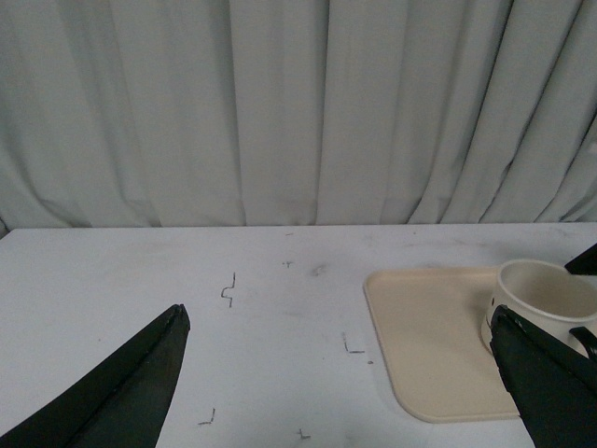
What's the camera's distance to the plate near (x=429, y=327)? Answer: Approximately 17.1 in
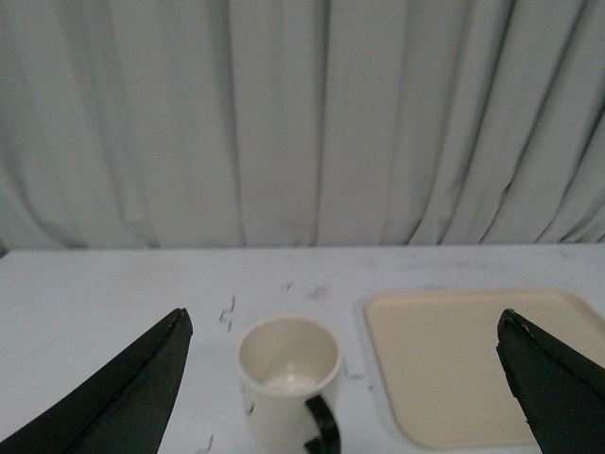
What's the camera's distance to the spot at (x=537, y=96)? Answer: Approximately 19.1 in
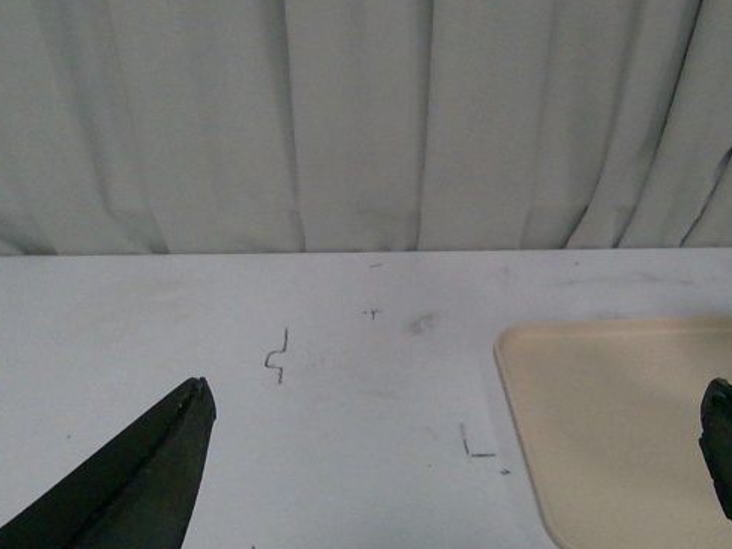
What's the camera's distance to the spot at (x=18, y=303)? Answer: Approximately 22.7 in
